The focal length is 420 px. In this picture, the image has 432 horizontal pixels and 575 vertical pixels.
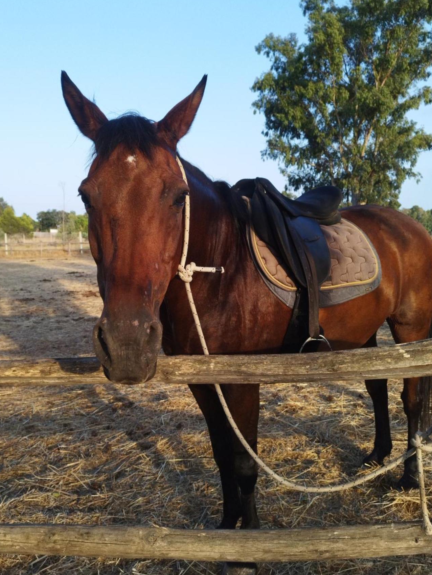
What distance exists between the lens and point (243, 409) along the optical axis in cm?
225

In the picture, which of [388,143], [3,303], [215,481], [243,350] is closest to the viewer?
[243,350]

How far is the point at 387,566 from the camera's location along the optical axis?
2.41 meters

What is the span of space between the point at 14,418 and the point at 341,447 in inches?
129

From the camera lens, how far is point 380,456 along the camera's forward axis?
3537mm

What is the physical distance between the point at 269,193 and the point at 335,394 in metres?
3.20

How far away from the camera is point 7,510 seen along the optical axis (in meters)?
2.88

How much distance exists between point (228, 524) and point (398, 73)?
889 inches

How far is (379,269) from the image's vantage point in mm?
3002

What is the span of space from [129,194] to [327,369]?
1.05 meters

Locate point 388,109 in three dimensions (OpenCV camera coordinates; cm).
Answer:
(779, -808, 1906)

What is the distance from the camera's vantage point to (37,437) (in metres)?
4.01

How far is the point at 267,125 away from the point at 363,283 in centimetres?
2063

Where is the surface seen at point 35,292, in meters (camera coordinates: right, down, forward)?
(-5.68, 0.16, 13.14)

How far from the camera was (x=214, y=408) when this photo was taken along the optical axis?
97.3 inches

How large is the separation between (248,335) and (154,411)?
8.71ft

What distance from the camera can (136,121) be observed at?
181cm

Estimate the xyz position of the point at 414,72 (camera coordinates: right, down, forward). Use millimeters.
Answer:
(9646, -10478, 20458)

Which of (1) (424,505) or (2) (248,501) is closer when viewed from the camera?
(1) (424,505)

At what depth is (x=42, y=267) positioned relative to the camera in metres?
21.7

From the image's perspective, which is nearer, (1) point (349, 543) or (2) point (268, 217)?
(1) point (349, 543)

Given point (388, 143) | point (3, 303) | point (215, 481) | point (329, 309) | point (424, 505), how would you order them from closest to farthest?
point (424, 505), point (329, 309), point (215, 481), point (3, 303), point (388, 143)

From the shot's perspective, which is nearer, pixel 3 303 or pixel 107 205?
pixel 107 205
